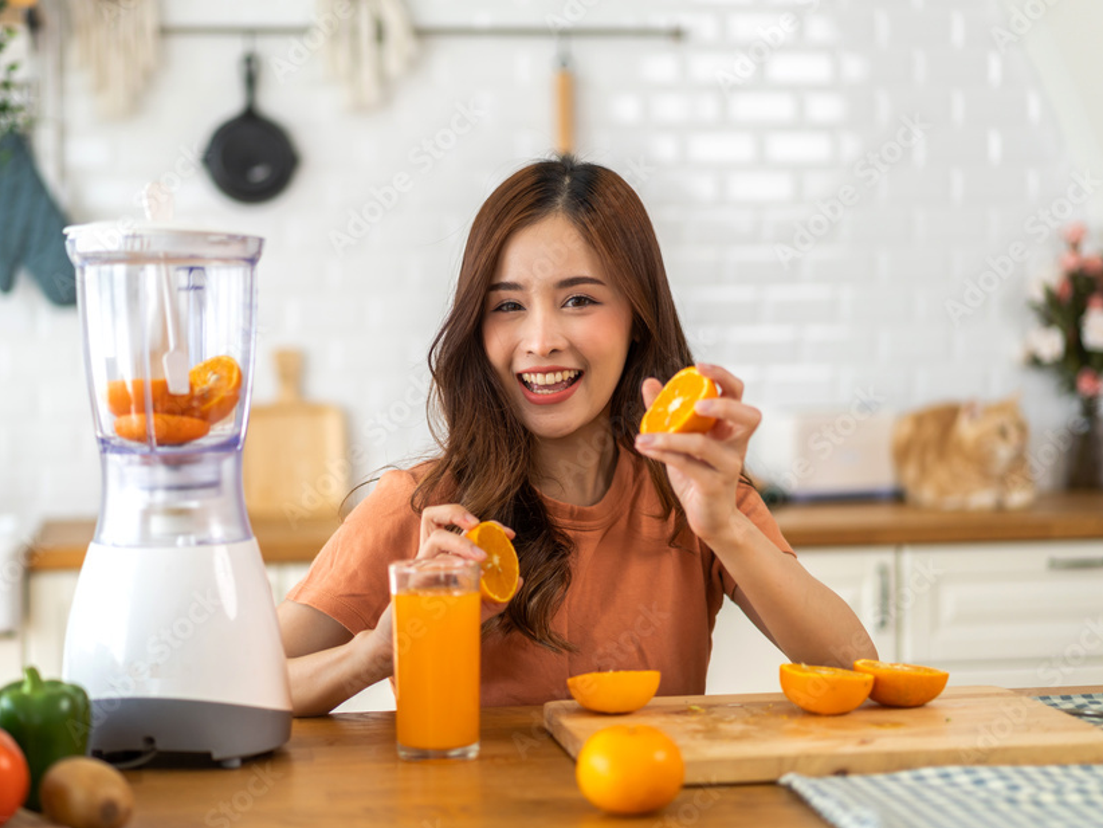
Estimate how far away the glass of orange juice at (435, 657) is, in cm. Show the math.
Endpoints: (435, 557), (439, 758)
True size ≈ 17.9 cm
Size in pixels = √((439 - 435)² + (758 - 557)²) = 201 px
Focal length ≈ 1260 px
Depth = focal length · true size / size in pixels = 1260 · 17.9 / 201 = 112.2 cm
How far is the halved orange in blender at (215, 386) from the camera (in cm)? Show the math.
Endpoints: (214, 356), (214, 425)
True size ≈ 6.3 cm
Size in pixels = 425 - 356 = 69 px
Depth = focal length · true size / size in pixels = 1260 · 6.3 / 69 = 115.0 cm
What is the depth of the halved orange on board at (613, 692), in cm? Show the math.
Endpoints: (566, 685), (659, 683)
True size ≈ 8.9 cm
Size in pixels = √((659 - 566)² + (685 - 683)²) = 93 px
Depth = focal length · true size / size in pixels = 1260 · 8.9 / 93 = 120.6 cm
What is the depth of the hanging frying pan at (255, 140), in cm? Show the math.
Endpoints: (244, 56), (295, 171)
True size ≈ 30.5 cm
Size in pixels = √((295 - 244)² + (171 - 56)²) = 126 px
Depth = focal length · true size / size in pixels = 1260 · 30.5 / 126 = 305.0 cm
